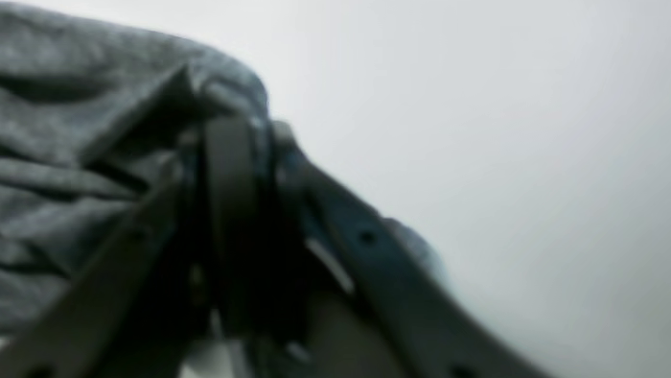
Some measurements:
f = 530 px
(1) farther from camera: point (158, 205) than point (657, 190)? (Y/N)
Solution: N
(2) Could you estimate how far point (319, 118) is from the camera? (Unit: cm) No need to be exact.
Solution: About 22 cm from the camera.
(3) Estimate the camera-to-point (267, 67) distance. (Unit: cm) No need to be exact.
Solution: That's 23 cm.
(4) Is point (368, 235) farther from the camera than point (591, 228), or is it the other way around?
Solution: Looks like point (591, 228).
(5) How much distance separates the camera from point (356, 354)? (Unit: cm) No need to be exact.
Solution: 8 cm from the camera.
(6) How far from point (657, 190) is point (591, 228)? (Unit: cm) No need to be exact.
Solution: About 3 cm apart.
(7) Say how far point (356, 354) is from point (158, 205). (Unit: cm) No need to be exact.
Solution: About 4 cm, straight-line.
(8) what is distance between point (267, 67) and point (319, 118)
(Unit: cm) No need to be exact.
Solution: Roughly 3 cm in a straight line.
